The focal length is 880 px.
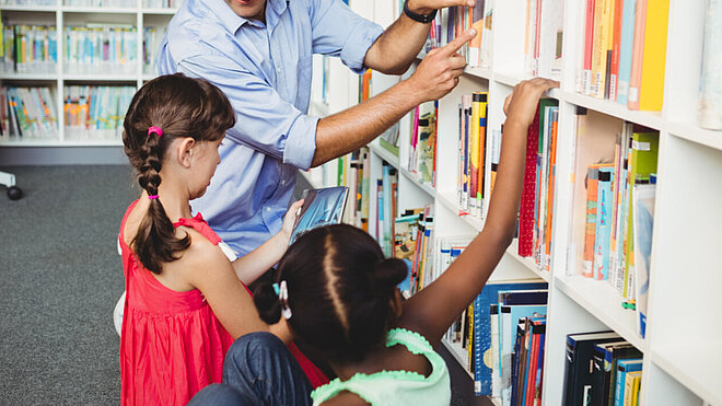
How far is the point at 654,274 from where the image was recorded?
4.26 ft

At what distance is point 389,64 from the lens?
7.12 feet

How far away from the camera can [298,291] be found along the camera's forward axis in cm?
124

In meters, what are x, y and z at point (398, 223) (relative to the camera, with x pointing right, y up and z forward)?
(0.11, -0.06, 2.67)

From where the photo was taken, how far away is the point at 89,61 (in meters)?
5.58

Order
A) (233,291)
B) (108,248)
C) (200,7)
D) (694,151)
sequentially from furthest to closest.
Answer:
(108,248), (200,7), (233,291), (694,151)

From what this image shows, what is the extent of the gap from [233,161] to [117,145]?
3.79 meters

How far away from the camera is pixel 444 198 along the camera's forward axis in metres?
2.24

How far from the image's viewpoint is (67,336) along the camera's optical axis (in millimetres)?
2924

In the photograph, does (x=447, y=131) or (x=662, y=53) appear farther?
(x=447, y=131)

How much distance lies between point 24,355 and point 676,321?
2.13 meters

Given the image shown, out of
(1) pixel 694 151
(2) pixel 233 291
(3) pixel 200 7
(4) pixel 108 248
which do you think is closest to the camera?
(1) pixel 694 151

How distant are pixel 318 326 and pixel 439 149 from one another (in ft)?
3.71

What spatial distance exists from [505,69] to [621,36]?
0.52 meters

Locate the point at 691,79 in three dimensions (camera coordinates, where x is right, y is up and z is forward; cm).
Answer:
(48, 18, 125)

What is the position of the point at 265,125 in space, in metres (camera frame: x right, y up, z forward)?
(-0.21, 0.17, 1.91)

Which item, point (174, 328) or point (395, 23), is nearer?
point (174, 328)

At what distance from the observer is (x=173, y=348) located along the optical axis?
170 cm

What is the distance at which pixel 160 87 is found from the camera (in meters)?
1.66

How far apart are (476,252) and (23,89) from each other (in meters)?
4.68

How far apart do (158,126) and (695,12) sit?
96cm

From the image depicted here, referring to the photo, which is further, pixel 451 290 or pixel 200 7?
pixel 200 7

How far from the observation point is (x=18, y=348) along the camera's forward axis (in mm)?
2829
